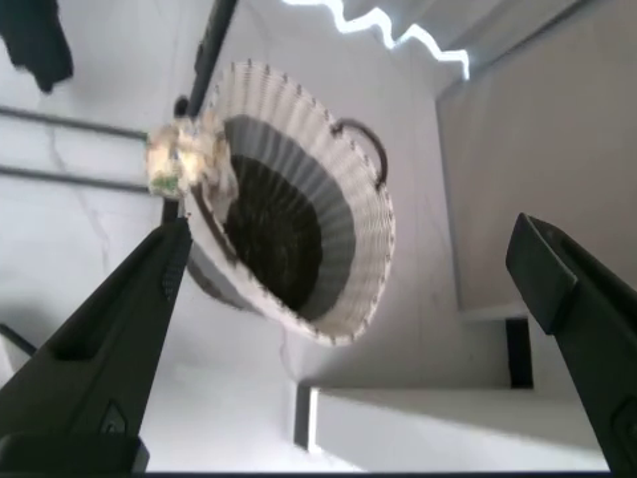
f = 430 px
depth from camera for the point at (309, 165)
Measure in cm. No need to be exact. 93 cm
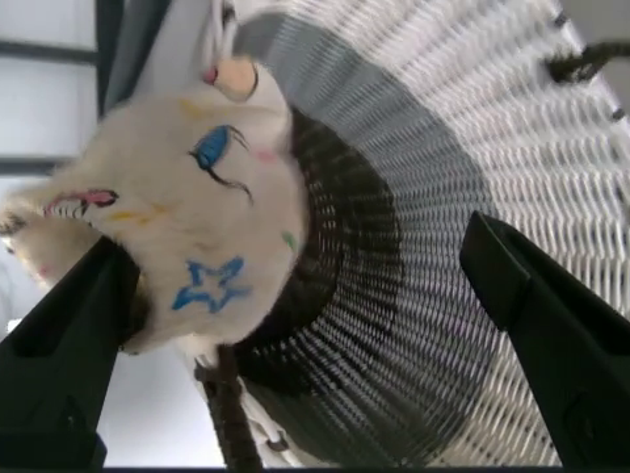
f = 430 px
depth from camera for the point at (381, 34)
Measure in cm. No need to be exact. 34 cm
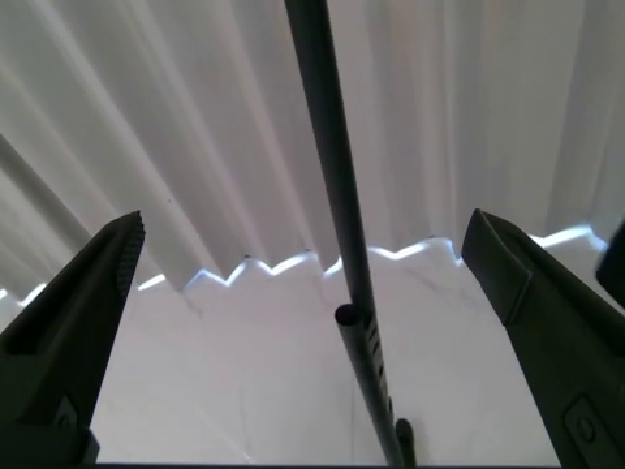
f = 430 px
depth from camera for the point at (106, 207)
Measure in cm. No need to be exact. 112 cm
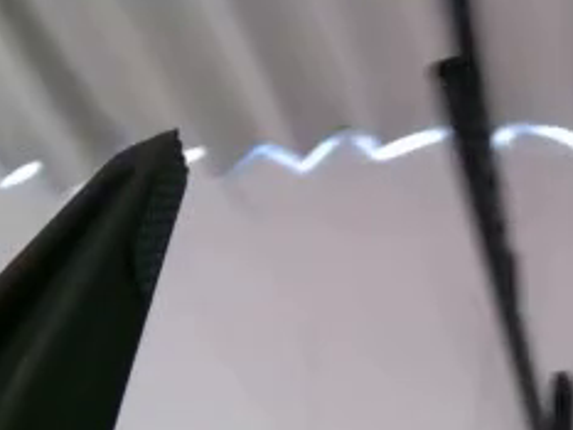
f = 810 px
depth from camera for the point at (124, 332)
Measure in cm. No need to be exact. 19 cm
